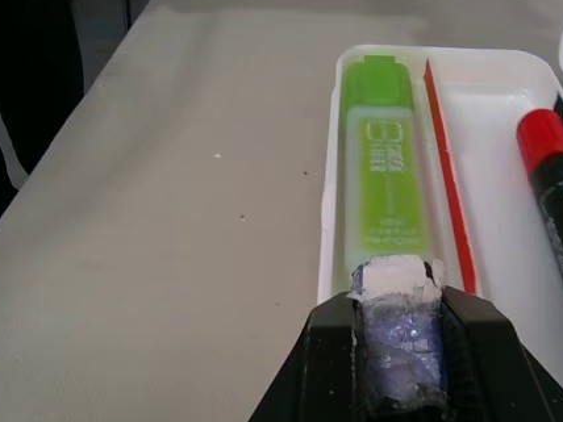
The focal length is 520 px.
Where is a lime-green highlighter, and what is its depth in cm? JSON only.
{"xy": [387, 222], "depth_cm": 14.8}
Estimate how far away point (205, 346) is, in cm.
13.8
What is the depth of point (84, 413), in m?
0.124
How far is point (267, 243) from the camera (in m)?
0.165
